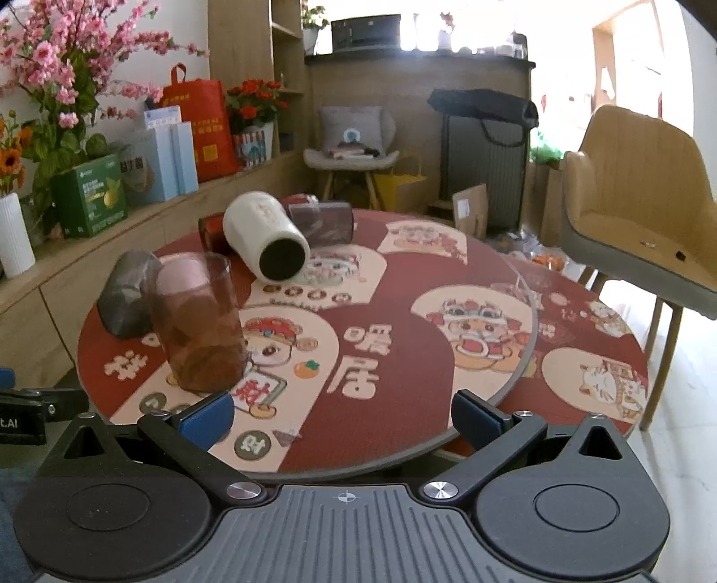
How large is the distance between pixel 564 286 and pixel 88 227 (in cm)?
104.9

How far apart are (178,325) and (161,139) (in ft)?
2.942

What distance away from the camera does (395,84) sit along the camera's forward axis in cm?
158.9

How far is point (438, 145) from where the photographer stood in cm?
170.1

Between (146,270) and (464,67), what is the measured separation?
1.946 meters

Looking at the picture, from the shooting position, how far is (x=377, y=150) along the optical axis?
5.030 feet

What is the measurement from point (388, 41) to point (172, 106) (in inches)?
51.79

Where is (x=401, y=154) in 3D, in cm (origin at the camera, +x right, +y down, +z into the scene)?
(31.6, -93.0, 178.1)

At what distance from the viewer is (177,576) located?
1.27 inches

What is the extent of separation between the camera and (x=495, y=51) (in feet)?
4.224

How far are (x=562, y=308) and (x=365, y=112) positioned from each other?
5.193ft

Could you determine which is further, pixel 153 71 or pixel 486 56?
pixel 486 56

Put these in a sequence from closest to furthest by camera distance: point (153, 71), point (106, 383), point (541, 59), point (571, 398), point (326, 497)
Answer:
point (326, 497), point (106, 383), point (571, 398), point (153, 71), point (541, 59)

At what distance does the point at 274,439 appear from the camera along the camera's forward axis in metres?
0.204

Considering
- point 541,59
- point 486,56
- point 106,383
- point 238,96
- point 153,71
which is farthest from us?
point 541,59

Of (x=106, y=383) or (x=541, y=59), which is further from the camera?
(x=541, y=59)

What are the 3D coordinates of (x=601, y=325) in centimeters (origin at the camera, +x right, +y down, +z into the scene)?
(37.5, 1.9, 39.0)

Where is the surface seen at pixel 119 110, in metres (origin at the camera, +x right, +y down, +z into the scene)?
(-0.816, -0.727, 0.819)

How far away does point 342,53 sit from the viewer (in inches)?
60.18

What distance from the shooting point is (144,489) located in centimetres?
5.0

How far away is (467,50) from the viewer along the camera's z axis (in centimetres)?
133.5

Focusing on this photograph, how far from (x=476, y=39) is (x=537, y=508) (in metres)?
2.177

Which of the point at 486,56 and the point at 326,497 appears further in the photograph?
the point at 486,56
